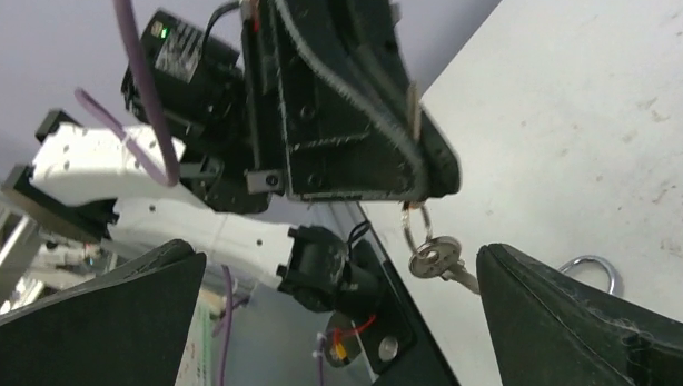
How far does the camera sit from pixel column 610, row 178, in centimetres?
46.0 centimetres
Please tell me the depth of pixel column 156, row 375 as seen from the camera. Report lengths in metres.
0.117 metres
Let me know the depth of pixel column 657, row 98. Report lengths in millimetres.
461 millimetres
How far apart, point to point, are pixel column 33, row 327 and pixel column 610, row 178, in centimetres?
49.2 centimetres
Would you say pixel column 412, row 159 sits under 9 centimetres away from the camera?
no
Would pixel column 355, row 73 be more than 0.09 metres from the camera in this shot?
yes
